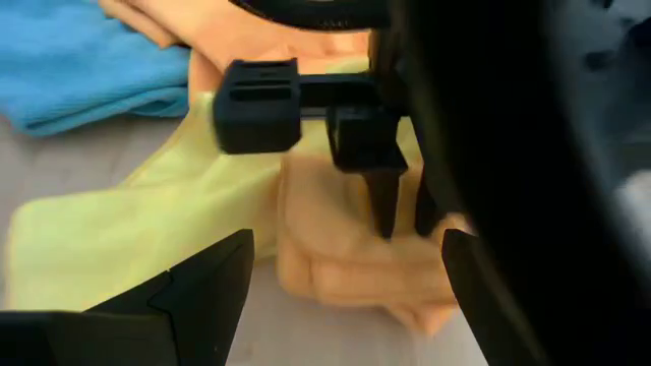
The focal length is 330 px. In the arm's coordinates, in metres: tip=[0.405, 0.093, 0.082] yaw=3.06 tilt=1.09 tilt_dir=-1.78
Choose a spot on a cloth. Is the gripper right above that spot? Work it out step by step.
Cloth: at (86, 71)
Spot straight below the gripper: (298, 333)
Error right in the picture: about -0.163 m
Error up in the picture: about 0.147 m
Picture right, in the arm's axes = (cos(yaw), sin(yaw)) = (cos(3.06), sin(3.06)) = (-0.997, 0.082)
Picture up, in the arm's axes = (-sin(yaw), cos(yaw)) = (-0.082, -0.997)
Move = error right * picture right + error up * picture up = -0.163 * (-0.997, 0.082) + 0.147 * (-0.082, -0.997) = (0.150, -0.160) m
Goal = tip + move = (0.405, 0.093) + (0.150, -0.160) = (0.555, -0.067) m
Distance to move = sqrt(0.150^2 + (-0.160)^2) = 0.219 m
Lined up (within 0.02 m)? 0.219 >= 0.02, so no
